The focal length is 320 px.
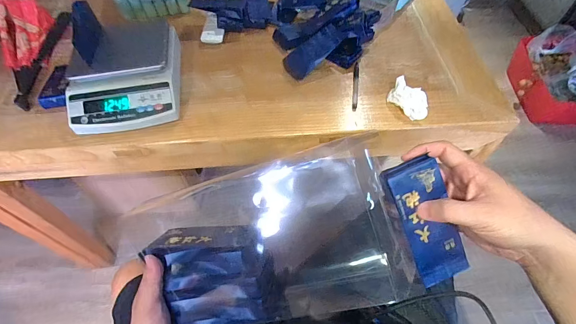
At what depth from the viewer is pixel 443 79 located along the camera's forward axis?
689 mm

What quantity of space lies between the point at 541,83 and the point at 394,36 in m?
1.369

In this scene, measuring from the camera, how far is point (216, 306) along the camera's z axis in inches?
15.05

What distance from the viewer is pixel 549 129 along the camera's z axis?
1711 millimetres

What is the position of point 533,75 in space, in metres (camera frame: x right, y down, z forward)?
(1.272, -0.450, 1.653)

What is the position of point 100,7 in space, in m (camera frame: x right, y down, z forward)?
(-0.488, -0.404, 0.832)

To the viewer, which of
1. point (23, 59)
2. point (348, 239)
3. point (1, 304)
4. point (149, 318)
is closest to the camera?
point (149, 318)

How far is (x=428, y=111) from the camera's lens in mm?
606

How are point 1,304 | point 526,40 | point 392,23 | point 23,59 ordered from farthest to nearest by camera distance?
point 526,40 → point 1,304 → point 392,23 → point 23,59

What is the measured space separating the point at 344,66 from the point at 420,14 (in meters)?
0.318

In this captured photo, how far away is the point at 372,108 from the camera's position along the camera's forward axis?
63.3cm

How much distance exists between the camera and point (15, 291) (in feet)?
3.566

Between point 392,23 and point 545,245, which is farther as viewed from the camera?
point 392,23

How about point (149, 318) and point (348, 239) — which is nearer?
point (149, 318)

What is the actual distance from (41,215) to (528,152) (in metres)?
2.202

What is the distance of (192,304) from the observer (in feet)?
1.276

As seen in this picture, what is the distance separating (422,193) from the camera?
12.90 inches

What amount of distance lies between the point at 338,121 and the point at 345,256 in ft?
0.843

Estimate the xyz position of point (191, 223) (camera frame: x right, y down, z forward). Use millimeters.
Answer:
(-373, 238, 1237)

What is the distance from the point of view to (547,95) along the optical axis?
165.5 cm

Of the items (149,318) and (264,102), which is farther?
(264,102)

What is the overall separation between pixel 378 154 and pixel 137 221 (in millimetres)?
999

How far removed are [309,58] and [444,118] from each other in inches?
11.40
